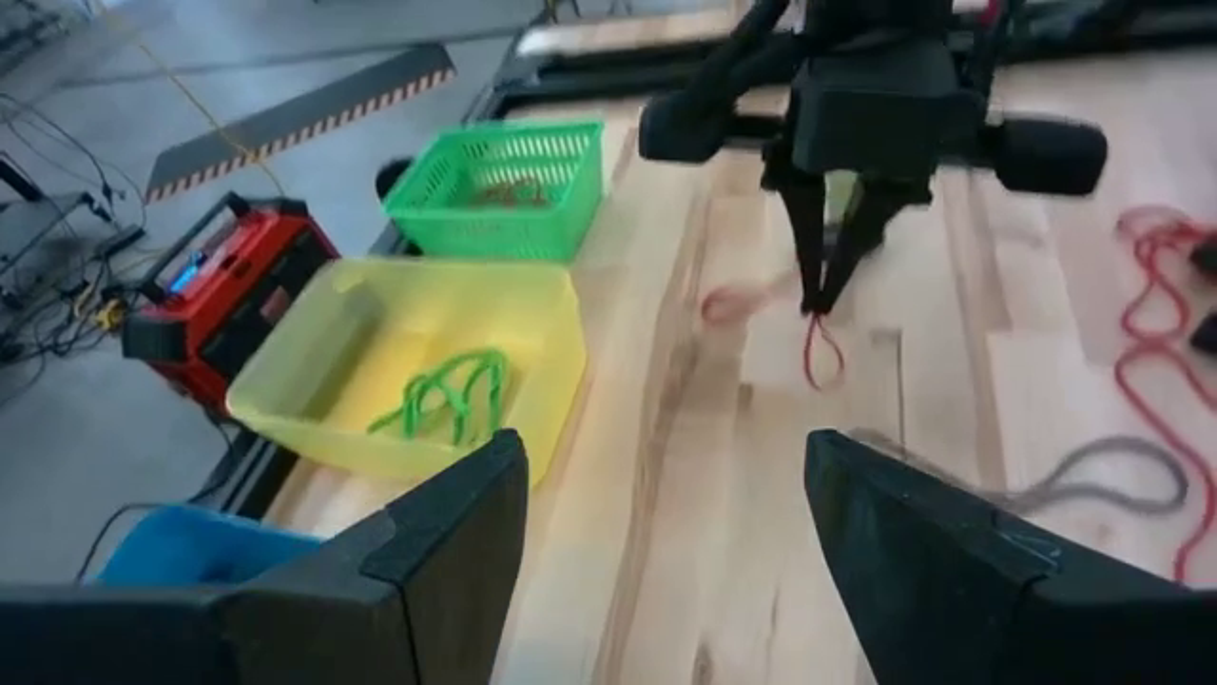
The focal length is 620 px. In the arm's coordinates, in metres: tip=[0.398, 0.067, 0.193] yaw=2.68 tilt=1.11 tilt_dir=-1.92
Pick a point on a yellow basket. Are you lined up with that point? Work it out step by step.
Yellow basket: pixel (428, 362)
Going straight down, the gripper lands: below the picture
Offset right in the picture ≈ -0.183 m
Offset up in the picture ≈ 0.222 m
Picture right, in the arm's axes = (cos(yaw), sin(yaw)) = (cos(2.68), sin(2.68)) = (-0.895, 0.445)
Picture up, in the arm's axes = (-sin(yaw), cos(yaw)) = (-0.445, -0.895)
Move = offset right · picture right + offset up · picture up = -0.183 · (-0.895, 0.445) + 0.222 · (-0.445, -0.895) = (0.065, -0.280) m
Goal = tip + move = (0.398, 0.067) + (0.065, -0.280) = (0.463, -0.213) m
Distance to move = √(0.065² + (-0.280)²) = 0.287 m
Lined up (within 0.02 m)? 0.287 ≥ 0.02, so no
